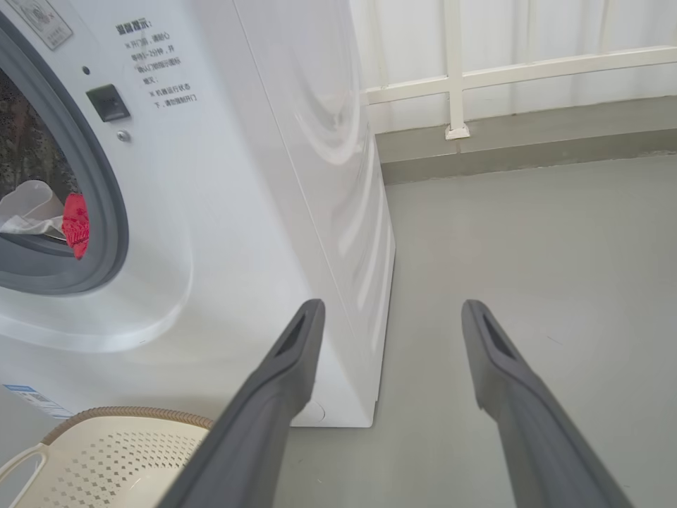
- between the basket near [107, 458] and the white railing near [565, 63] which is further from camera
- The white railing.
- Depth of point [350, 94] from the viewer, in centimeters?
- 50.4 cm.
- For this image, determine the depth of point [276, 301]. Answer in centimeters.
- 32.1 cm.
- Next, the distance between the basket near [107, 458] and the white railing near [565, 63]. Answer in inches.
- 52.6 in.
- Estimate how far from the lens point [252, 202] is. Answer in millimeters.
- 260 mm.
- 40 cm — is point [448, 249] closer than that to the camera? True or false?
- False.
